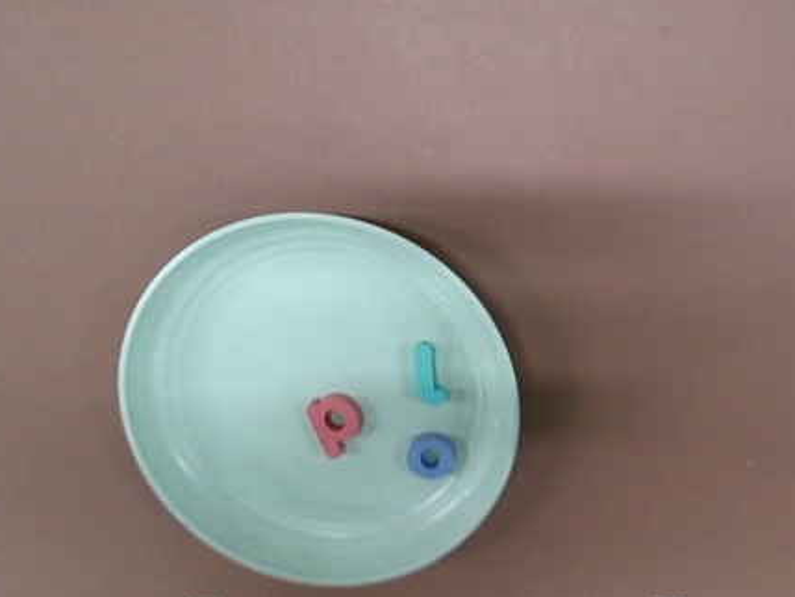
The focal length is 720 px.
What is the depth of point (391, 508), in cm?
38.4
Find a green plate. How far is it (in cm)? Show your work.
Position in the image: (284, 310)
Edges: (121, 399), (517, 399)
Span in pixels = 517 - 121 = 396 px
Real span ~ 19.4 cm
Distance = focal length * real span / span in pixels = 720 * 19.4 / 396 = 35.3 cm
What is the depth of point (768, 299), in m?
0.352
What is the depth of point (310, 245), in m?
0.340
